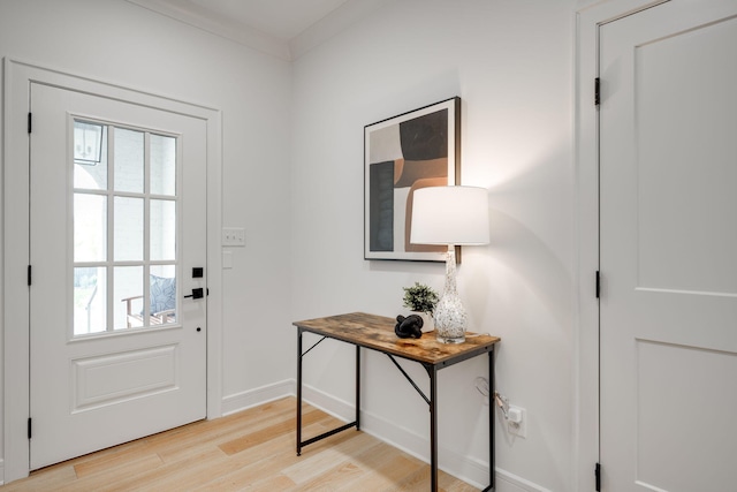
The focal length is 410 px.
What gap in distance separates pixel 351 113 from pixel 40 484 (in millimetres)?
2621

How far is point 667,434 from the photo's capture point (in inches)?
56.9

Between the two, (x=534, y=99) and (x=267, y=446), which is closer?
(x=534, y=99)

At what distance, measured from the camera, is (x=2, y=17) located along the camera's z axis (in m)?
2.02

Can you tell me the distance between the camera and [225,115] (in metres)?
2.81

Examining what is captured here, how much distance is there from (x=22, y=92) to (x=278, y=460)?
2.33m

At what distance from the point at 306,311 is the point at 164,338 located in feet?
3.12

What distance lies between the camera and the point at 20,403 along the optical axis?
2.07m

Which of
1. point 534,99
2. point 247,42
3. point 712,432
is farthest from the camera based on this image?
point 247,42

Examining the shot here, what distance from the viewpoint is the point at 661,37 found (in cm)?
143

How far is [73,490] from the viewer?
1942mm

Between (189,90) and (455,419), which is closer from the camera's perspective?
(455,419)

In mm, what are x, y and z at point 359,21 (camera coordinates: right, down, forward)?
(-56, -1444, 2611)

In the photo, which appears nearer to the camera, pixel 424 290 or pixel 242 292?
pixel 424 290

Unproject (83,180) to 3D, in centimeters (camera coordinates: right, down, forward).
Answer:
(-158, -36, 226)

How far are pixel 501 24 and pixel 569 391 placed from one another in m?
1.64

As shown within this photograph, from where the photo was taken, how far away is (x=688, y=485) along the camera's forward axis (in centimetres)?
141

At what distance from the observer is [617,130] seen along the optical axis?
60.1 inches

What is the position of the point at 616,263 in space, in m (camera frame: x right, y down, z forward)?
(0.94, 0.07, 1.54)

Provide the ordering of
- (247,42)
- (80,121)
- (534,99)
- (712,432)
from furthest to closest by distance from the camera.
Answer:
(247,42)
(80,121)
(534,99)
(712,432)

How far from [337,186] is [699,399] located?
2137 mm

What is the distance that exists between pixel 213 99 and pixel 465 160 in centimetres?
179

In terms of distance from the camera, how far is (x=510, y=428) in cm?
185
